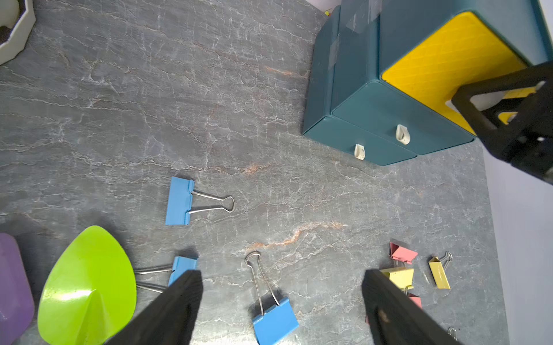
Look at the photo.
Work out how far left or right the blue binder clip at (181, 189) is from the claw. A rough figure will do. Reply in plain English.
My estimate is 115 mm to the left.
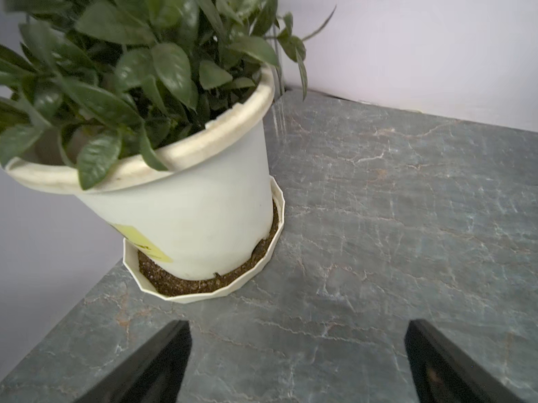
Work out how far left or right the potted plant is from the claw. A rough figure will do. Reply in plain English.
My estimate is 69 mm to the left.
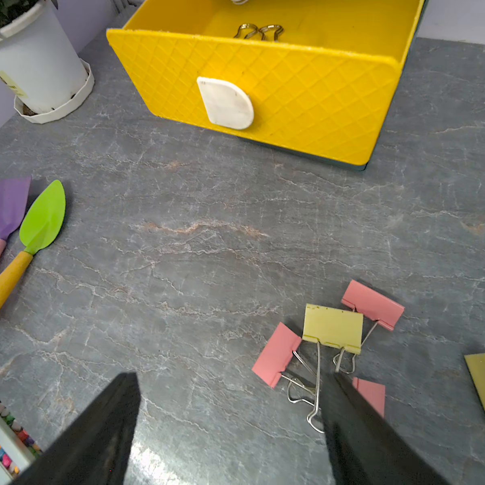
Work out how far left or right the drawer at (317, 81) is from the claw. A rough figure will do. Reply in plain English.
My estimate is 47 mm to the right.
